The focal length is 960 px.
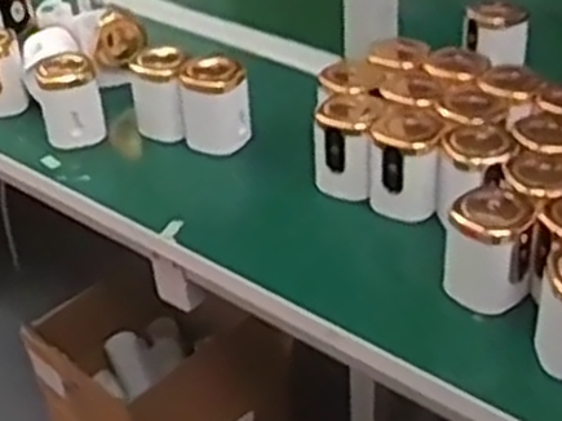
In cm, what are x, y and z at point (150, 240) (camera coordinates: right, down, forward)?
(-10.5, 2.5, 77.2)

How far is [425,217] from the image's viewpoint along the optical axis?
76.5 centimetres

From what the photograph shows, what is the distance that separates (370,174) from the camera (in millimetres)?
769

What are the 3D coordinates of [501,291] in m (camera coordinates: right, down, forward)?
(0.153, 0.056, 0.667)

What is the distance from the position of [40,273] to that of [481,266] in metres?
1.033

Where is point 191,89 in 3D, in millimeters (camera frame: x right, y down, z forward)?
(-78, -106, 844)

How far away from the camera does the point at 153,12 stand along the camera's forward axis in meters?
1.091

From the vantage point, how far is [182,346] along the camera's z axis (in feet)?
4.652

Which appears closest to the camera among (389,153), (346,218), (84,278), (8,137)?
(389,153)

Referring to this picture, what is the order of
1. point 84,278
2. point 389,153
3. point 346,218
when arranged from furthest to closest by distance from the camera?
1. point 84,278
2. point 346,218
3. point 389,153

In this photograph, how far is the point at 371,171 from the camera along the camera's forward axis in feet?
2.516

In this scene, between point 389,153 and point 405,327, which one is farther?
point 405,327

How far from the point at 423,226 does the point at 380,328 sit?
0.113 meters

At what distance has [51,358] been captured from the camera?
1.224 m

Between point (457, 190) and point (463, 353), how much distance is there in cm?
15.8

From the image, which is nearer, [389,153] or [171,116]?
[389,153]

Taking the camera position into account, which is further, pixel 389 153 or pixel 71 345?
pixel 71 345

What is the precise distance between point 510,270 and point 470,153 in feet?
0.352

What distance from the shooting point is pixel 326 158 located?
0.788 meters

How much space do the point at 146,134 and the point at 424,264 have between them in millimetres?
285

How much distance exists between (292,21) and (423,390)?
95.2 cm

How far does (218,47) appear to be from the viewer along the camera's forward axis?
3.483 ft

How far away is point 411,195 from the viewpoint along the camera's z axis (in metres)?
0.757
